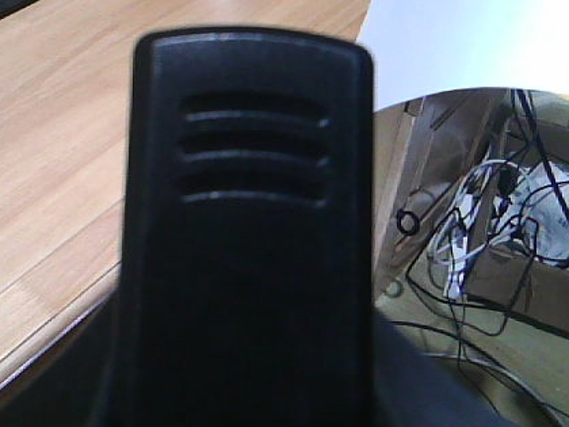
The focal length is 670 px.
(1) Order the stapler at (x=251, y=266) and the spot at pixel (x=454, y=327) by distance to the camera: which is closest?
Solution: Should be the stapler at (x=251, y=266).
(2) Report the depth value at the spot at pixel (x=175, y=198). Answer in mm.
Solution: The camera is 83 mm from the spot at pixel (x=175, y=198).
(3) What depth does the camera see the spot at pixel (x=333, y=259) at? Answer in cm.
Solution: Depth: 8.7 cm.
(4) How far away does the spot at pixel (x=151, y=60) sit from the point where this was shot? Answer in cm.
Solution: Approximately 8.4 cm.
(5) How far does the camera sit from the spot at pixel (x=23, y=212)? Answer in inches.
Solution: It's about 18.1 in away.
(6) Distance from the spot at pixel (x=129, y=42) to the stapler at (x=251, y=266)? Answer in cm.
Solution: About 55.2 cm.
